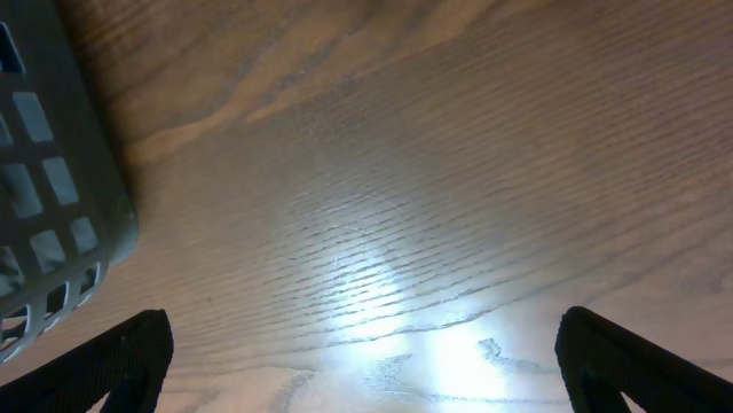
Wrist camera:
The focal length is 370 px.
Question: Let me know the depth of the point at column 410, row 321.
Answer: The point at column 410, row 321 lies at roughly 25 cm from the camera.

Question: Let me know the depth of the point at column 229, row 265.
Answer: The point at column 229, row 265 lies at roughly 26 cm from the camera.

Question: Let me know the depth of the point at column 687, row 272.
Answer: The point at column 687, row 272 lies at roughly 20 cm from the camera.

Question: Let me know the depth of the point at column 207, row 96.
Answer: The point at column 207, row 96 lies at roughly 23 cm from the camera.

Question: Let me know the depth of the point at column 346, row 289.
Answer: The point at column 346, row 289 lies at roughly 25 cm from the camera.

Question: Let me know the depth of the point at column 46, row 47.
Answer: The point at column 46, row 47 lies at roughly 21 cm from the camera.

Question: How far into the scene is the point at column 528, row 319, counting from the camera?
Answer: The scene depth at the point at column 528, row 319 is 23 cm.

